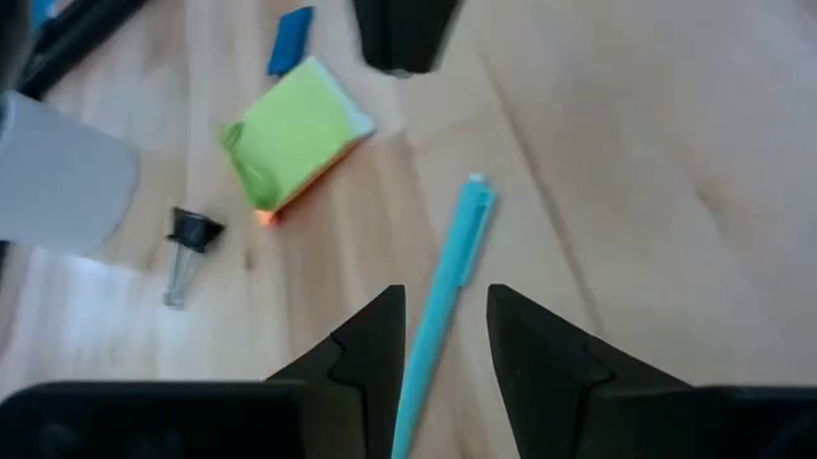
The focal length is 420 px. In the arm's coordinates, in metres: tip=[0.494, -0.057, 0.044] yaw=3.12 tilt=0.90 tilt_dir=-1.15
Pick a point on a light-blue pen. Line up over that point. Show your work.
Light-blue pen: at (446, 281)
Going straight down, the gripper lands at: (499, 334)
Gap right in the picture ~ -0.017 m
Gap up in the picture ~ 0.021 m
Picture right, in the arm's axes = (cos(yaw), sin(yaw)) = (cos(3.12), sin(3.12)) = (-1.000, 0.022)
Picture up, in the arm's axes = (-sin(yaw), cos(yaw)) = (-0.022, -1.000)
Move = gap right * picture right + gap up * picture up = -0.017 * (-1.000, 0.022) + 0.021 * (-0.022, -1.000) = (0.017, -0.021) m
Goal = tip + move = (0.494, -0.057) + (0.017, -0.021) = (0.511, -0.078) m
Distance to move = sqrt(0.017**2 + (-0.021)**2) = 0.027 m
Lined up to begin with (within 0.02 m)? 0.027 >= 0.02, so no
